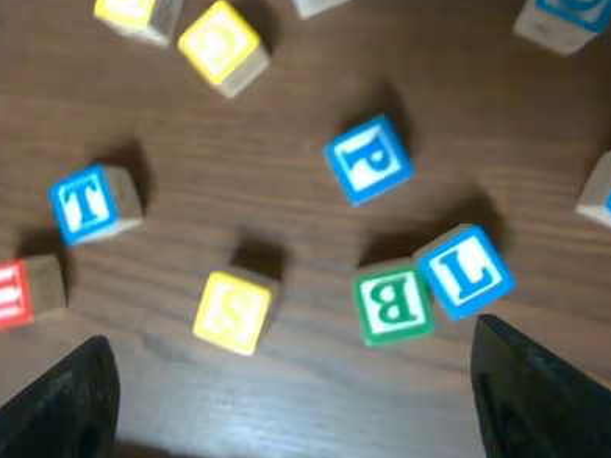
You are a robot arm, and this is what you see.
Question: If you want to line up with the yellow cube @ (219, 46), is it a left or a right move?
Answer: left

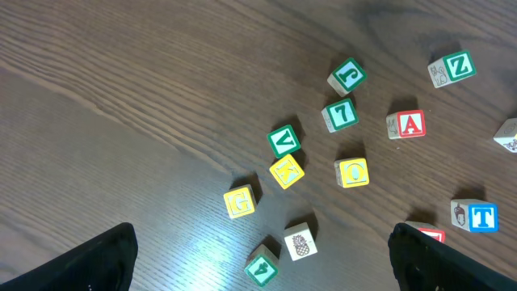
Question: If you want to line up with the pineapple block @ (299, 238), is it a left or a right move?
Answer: right

